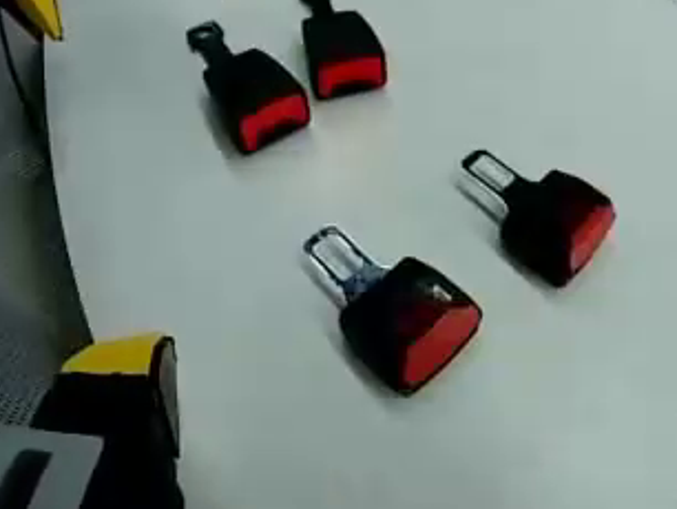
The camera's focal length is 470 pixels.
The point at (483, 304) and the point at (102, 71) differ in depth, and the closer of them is the point at (483, 304).
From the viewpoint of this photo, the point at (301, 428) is 0.203m away.
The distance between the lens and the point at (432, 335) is 0.198m.
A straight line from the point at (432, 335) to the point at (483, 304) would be 0.044m long.
